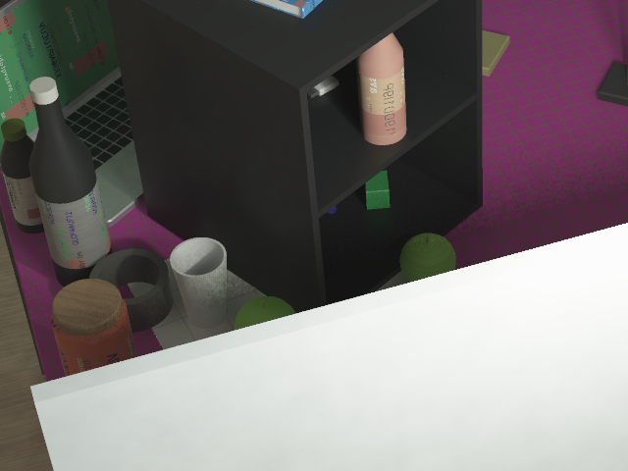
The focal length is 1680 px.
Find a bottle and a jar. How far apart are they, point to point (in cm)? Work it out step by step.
Bottle: at (382, 92), depth ≈ 191.6 cm
Jar: at (91, 326), depth ≈ 185.6 cm
Difference in the image plane ≈ 41.7 cm
Depth difference = 191.6 − 185.6 = 6.0 cm
Straight-line distance = √(difference in the image plane² + depth difference²) = √(41.7² + 6.0²) = 42.1 cm
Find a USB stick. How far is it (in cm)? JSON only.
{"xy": [323, 86], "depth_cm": 204.3}
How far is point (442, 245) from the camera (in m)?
2.034
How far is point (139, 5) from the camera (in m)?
1.909
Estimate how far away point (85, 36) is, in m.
2.339
